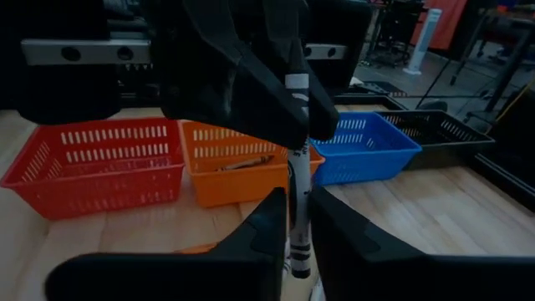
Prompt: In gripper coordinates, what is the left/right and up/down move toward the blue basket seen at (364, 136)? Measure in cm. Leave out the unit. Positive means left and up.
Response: -14.8, -8.2

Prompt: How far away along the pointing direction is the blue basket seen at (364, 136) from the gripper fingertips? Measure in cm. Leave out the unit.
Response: 34.1

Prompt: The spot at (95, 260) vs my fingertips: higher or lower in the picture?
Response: lower

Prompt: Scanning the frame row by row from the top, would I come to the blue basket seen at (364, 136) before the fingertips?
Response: yes

